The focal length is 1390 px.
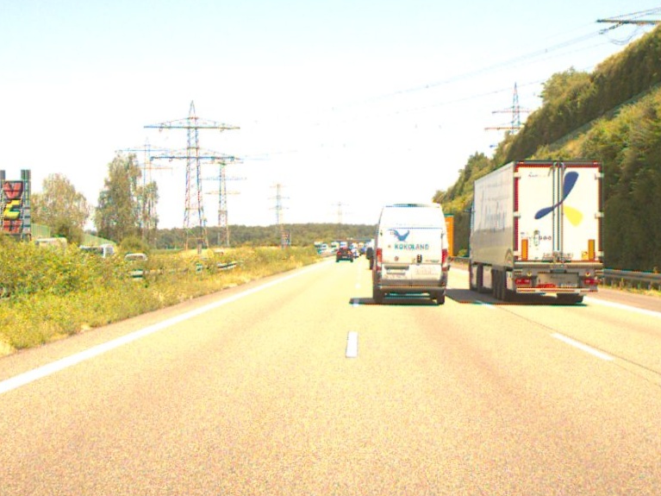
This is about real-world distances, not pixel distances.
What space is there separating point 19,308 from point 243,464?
51.9 feet

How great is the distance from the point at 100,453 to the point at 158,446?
1.90 feet

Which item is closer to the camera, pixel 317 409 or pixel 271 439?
pixel 271 439

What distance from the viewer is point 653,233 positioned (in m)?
66.6

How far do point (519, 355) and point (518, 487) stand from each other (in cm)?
1102

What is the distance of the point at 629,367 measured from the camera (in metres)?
18.1

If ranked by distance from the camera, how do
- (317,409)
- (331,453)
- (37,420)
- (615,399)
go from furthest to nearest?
(615,399) > (317,409) > (37,420) > (331,453)

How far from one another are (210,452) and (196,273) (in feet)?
142

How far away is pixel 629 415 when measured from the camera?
12.9 meters

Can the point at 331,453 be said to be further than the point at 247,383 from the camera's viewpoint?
No

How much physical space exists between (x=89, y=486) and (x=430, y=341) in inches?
559

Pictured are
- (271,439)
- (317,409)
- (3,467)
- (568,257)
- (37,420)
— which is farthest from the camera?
(568,257)

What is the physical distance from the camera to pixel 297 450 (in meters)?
10.4

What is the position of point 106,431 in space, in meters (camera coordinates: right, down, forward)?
(-1.86, 1.45, 11.58)

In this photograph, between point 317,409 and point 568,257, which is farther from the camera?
point 568,257

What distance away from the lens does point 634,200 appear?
232 feet

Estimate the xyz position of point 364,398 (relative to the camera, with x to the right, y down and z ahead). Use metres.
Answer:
(0.35, 1.46, 14.22)

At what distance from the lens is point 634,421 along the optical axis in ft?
40.5

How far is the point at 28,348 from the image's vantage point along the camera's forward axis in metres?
20.6

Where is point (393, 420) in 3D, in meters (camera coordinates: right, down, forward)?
(0.56, 1.46, 12.38)

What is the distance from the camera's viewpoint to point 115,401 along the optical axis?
13815 mm

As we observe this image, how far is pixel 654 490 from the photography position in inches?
353

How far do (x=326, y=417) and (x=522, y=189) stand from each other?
2712cm
